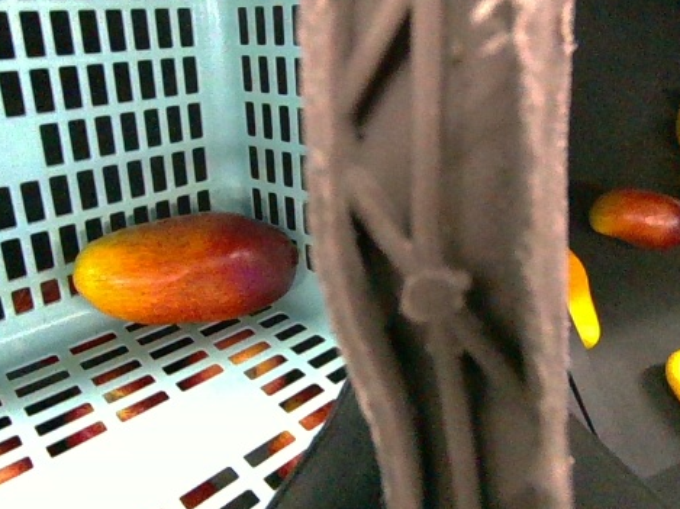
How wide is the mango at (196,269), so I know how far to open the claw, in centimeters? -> 5.4 centimeters.
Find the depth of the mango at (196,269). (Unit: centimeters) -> 29.5 centimeters.
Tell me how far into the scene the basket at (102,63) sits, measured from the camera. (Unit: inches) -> 11.4 inches.
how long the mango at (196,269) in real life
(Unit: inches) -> 4.5 inches.
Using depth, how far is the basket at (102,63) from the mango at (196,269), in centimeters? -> 11.4 centimeters.
